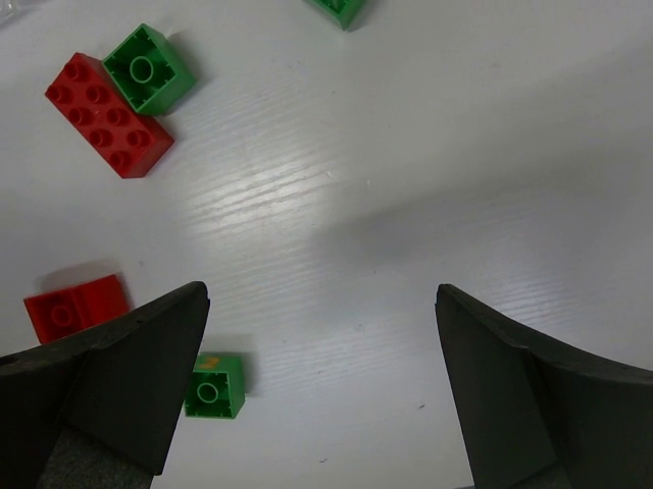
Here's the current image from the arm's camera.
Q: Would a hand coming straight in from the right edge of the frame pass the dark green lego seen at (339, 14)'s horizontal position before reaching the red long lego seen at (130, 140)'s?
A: yes
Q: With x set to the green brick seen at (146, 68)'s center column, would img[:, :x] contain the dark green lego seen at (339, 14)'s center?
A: no
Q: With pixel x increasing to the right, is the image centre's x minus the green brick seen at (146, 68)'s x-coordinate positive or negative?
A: positive
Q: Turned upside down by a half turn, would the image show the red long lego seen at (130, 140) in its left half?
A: no
